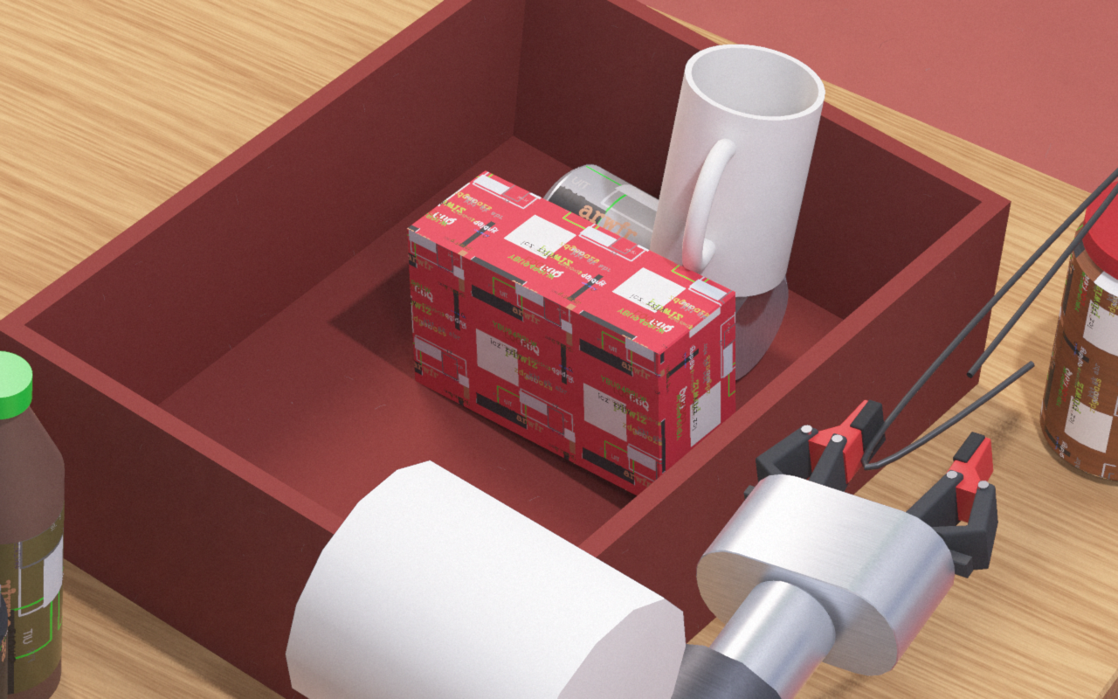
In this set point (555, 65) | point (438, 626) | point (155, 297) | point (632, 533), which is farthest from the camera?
point (555, 65)

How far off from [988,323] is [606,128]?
232 mm

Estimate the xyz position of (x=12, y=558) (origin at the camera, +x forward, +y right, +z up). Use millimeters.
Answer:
(2224, -242, -93)

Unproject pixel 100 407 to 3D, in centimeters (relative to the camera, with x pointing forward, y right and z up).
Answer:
(228.8, -20.9, -2.7)

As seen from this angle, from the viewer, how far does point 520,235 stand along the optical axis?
241.1cm

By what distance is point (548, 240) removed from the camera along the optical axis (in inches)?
94.78

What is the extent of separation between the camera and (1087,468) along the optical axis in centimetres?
246.0

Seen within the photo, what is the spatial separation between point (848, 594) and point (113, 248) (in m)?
0.46

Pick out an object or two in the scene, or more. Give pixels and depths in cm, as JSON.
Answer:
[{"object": "box", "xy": [569, 332], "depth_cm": 237.5}]

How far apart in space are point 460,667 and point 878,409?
384mm

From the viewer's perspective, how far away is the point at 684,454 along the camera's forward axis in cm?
239.5

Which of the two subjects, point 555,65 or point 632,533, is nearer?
point 632,533

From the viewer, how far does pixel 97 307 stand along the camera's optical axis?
2359 mm

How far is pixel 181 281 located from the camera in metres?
2.41

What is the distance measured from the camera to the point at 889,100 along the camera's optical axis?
12.089 ft

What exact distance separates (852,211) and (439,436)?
236 millimetres

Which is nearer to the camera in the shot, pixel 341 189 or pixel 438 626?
pixel 438 626

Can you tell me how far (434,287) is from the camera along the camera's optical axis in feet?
7.96
